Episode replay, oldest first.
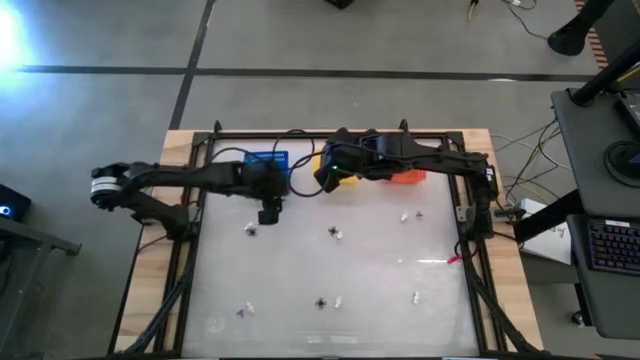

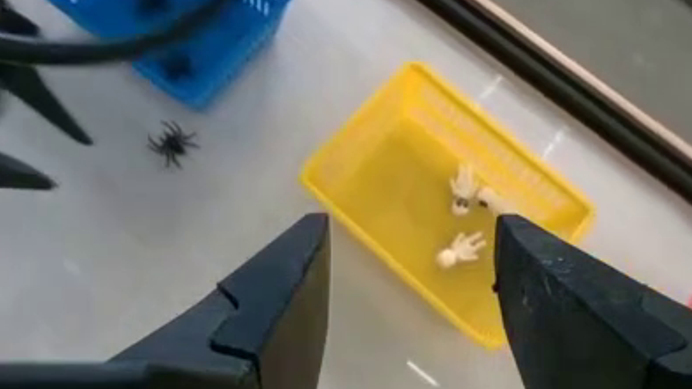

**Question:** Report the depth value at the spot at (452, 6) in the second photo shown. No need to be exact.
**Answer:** 429 mm

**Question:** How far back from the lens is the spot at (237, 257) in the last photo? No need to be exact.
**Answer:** 381 mm

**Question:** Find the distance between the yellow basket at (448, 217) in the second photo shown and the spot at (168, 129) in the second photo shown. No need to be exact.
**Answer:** 204 mm

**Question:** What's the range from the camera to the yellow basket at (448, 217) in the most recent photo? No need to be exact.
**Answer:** 393 mm

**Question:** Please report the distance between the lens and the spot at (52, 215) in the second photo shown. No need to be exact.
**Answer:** 380 mm

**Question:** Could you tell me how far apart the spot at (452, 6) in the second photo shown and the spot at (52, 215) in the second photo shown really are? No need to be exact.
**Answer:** 319 mm

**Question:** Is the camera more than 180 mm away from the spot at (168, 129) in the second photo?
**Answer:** yep

